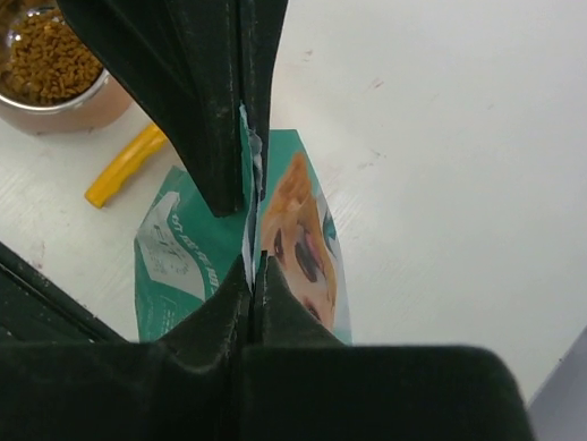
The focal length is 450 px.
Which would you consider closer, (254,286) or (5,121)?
(254,286)

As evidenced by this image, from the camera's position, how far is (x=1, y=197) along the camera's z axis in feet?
1.400

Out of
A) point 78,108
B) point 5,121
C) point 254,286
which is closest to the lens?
point 254,286

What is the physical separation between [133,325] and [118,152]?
180 millimetres

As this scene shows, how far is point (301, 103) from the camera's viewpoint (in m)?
0.478

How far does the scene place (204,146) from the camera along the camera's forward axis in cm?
12.2

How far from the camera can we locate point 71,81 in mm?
407

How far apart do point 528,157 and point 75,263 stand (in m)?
0.523

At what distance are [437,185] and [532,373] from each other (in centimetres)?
26.3

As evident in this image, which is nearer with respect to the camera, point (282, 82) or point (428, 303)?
point (282, 82)

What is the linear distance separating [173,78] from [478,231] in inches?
19.00

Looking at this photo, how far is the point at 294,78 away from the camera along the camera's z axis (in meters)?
0.474

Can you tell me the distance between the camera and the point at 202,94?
107 millimetres

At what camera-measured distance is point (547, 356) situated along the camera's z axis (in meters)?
0.559

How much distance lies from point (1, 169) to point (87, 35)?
383 millimetres

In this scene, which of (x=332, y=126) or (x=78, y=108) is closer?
(x=78, y=108)

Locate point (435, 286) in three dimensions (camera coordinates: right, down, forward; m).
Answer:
(0.164, 0.076, 0.522)

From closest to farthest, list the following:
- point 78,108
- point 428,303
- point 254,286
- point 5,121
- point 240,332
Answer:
point 240,332 < point 254,286 < point 78,108 < point 5,121 < point 428,303

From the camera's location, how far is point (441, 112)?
50.9 centimetres

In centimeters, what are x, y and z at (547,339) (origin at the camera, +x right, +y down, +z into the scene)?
(31.1, 14.5, 55.6)

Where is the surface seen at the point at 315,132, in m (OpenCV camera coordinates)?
(0.024, -0.096, 0.482)

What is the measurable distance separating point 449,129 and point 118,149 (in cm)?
36.5

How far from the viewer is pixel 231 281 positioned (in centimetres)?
11.6
